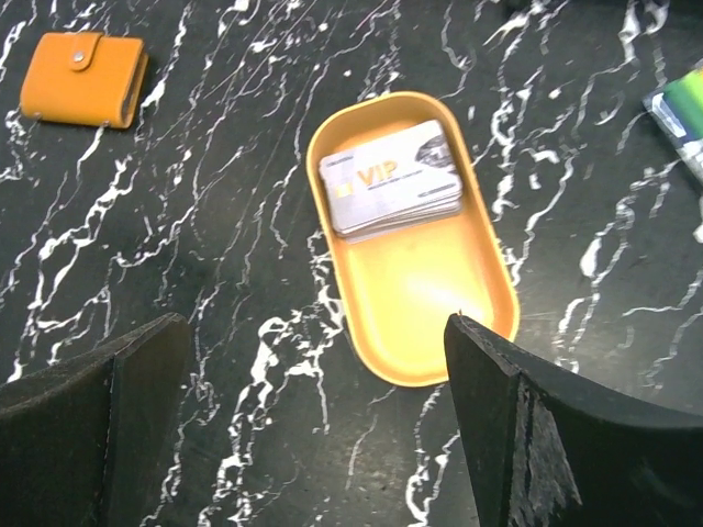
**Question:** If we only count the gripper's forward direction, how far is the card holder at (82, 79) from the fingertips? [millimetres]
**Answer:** 305 mm

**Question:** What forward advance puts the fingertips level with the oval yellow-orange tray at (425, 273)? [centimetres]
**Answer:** 12.6 cm

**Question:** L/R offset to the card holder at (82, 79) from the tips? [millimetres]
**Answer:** left by 207 mm

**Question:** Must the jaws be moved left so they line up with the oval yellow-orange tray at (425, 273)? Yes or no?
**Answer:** no

